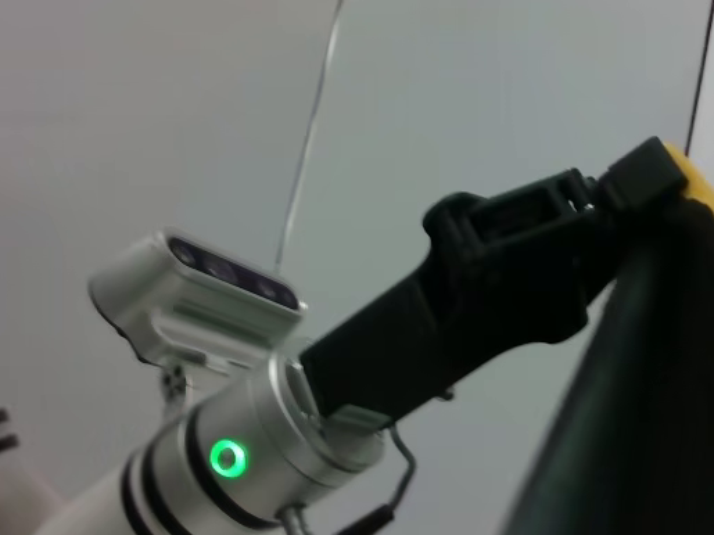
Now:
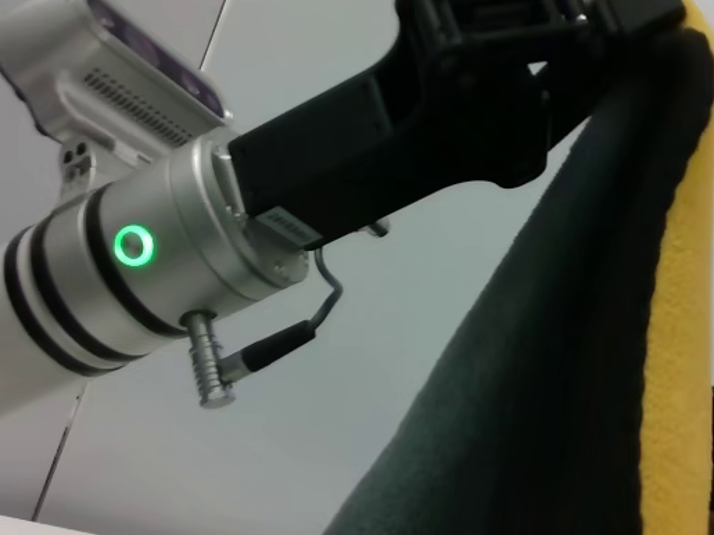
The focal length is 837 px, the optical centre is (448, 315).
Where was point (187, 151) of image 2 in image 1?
[265, 367]
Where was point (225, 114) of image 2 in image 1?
[300, 305]
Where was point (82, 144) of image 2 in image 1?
[178, 367]
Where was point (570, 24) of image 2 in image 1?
[580, 214]
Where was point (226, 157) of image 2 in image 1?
[299, 366]
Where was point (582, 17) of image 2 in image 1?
[590, 206]
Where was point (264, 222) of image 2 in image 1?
[337, 418]
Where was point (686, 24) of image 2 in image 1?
[689, 194]
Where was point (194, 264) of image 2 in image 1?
[280, 466]
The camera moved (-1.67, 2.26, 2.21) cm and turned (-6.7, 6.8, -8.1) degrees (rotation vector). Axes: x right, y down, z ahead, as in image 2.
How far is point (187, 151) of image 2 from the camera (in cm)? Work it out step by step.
Match in image 1: (265, 367)
Lens distortion: small
With the camera's turn undone = (265, 367) rotated by (6.7, -6.8, 8.1) degrees = (159, 235)
Disparity in y = 235 − 151 = 84 px
Pixels from centre = 235 − 315 = -80 px
Depth = (focal length × move down − pixels from centre × move ahead) / disparity = (837 × 2.26 − (-80) × 2.21) / 84 = (1891.62 − (-176.8)) / 84 = 2068.42 / 84 = 24.6 cm
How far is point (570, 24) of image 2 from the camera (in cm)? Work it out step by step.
Match in image 1: (580, 214)
Lens distortion: small
With the camera's turn undone = (580, 214) rotated by (6.7, -6.8, 8.1) degrees = (501, 128)
Disparity in y = 128 − 24 = 104 px
Pixels from centre = 128 − 315 = -187 px
Depth = (focal length × move down − pixels from centre × move ahead) / disparity = (837 × 2.26 − (-187) × 2.21) / 104 = (1891.62 − (-413.27)) / 104 = 2304.89 / 104 = 22.2 cm
